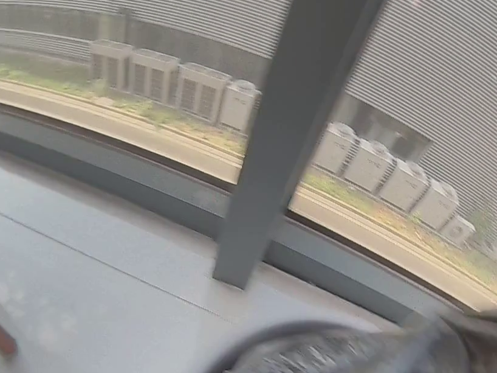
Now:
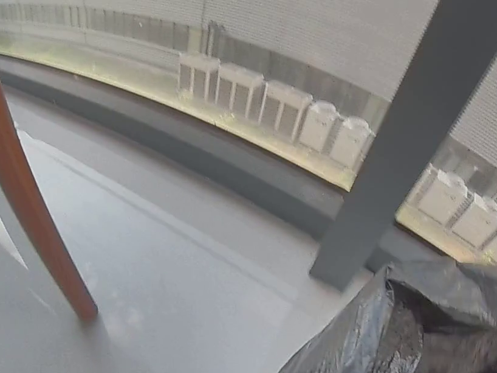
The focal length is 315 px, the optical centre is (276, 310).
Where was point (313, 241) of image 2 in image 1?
[212, 242]
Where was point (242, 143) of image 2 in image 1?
[136, 152]
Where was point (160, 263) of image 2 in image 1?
[68, 286]
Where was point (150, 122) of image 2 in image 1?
[46, 141]
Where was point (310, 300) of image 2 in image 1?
[215, 303]
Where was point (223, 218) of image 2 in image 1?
[124, 230]
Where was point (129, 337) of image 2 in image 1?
[48, 363]
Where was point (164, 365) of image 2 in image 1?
out of view
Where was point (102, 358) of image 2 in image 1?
out of view
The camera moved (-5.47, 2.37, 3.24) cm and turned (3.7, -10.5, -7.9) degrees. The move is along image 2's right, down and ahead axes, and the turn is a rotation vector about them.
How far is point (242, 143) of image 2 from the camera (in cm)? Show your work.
Match in image 1: (136, 152)
Lens distortion: too large to triangulate
Depth by eye ≈ 53.7 cm
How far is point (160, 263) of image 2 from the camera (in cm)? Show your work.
Match in image 1: (68, 286)
Lens distortion: too large to triangulate
Depth by eye ≈ 42.7 cm
